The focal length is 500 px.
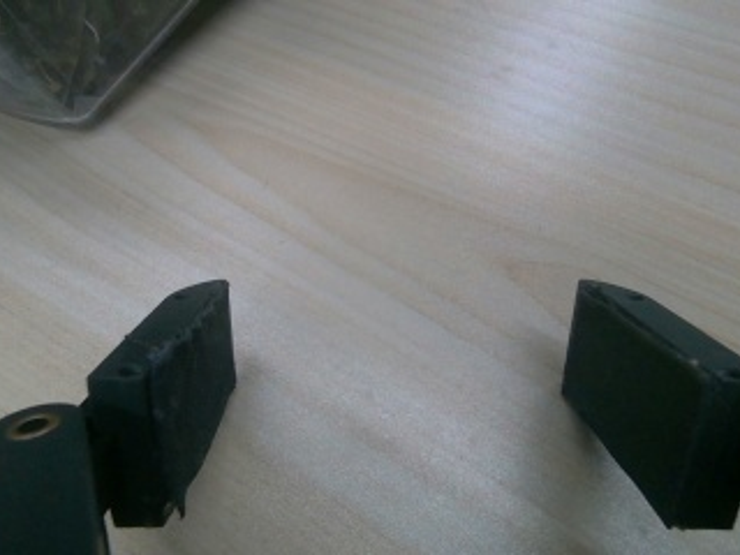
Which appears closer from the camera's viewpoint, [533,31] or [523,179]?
[523,179]

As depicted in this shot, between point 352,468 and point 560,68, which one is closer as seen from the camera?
point 352,468

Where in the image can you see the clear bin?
(38,56)

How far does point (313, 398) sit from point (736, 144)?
0.448 ft

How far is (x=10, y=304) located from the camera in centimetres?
11.2

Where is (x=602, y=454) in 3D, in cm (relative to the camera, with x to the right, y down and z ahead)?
(4.5, 3.5, 10.0)

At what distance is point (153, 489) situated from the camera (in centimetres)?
6.3

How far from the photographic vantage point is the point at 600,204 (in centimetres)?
13.1

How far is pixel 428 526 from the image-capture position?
9.2 cm

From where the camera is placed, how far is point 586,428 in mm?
102

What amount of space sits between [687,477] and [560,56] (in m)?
0.137

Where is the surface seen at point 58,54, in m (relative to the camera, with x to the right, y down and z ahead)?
(-0.076, -0.055, 0.119)

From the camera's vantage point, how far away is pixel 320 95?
0.488 ft

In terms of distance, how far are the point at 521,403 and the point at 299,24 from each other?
138 mm

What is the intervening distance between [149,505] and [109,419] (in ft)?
0.043

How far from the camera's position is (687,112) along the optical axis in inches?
5.89

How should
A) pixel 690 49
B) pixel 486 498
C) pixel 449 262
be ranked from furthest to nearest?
pixel 690 49 → pixel 449 262 → pixel 486 498

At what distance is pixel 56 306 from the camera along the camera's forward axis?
0.112 m
